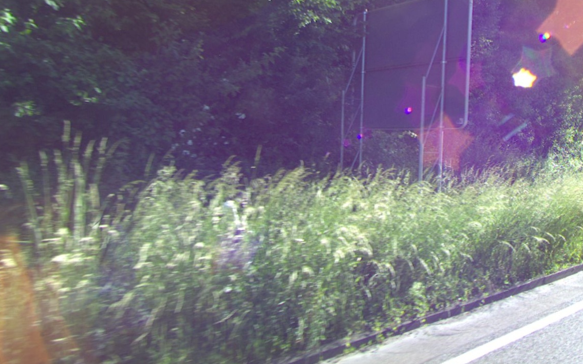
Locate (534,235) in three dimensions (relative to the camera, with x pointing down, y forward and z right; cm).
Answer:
(70, 693, 333)

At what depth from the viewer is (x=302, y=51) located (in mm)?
8484

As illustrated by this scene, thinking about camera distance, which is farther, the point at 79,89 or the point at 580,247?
the point at 580,247

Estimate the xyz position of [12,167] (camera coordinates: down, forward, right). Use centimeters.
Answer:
(-17, 609, -330)

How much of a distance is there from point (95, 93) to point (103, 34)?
150 centimetres

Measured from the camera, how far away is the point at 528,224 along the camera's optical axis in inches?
277

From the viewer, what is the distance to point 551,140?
16832mm

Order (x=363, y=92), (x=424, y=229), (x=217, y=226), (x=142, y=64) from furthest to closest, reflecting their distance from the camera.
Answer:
1. (x=363, y=92)
2. (x=142, y=64)
3. (x=217, y=226)
4. (x=424, y=229)

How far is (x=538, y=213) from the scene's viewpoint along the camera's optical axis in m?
6.94

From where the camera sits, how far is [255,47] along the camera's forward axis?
8641 mm

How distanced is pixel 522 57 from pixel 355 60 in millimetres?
10347

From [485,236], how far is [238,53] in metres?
5.01

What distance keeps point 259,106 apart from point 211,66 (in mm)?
1398

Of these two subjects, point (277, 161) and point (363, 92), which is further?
point (363, 92)

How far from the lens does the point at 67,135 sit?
6.86 meters

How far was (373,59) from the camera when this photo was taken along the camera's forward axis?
932 centimetres

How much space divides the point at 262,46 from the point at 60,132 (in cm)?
370

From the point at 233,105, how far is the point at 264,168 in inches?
42.4

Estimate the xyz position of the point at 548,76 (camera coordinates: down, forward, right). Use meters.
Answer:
(-3.51, 17.33, 8.92)

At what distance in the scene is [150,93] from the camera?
7.36 metres

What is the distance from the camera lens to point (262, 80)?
784 cm

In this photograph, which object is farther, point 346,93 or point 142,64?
point 346,93

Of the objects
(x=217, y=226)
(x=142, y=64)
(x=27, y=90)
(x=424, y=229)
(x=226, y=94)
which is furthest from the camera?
(x=226, y=94)
